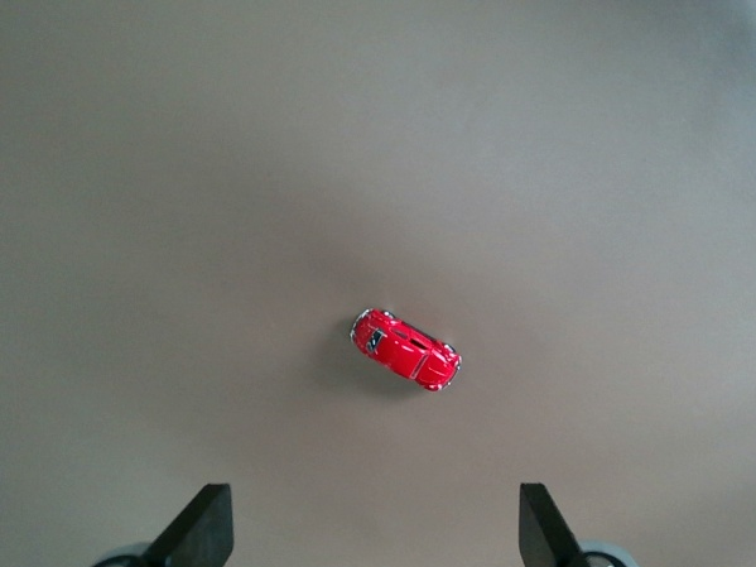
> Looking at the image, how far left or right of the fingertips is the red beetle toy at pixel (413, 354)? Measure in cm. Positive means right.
1.5
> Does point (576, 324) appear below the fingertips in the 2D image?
no
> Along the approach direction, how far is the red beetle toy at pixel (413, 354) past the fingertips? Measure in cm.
29.3
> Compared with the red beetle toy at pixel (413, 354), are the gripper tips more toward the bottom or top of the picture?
bottom
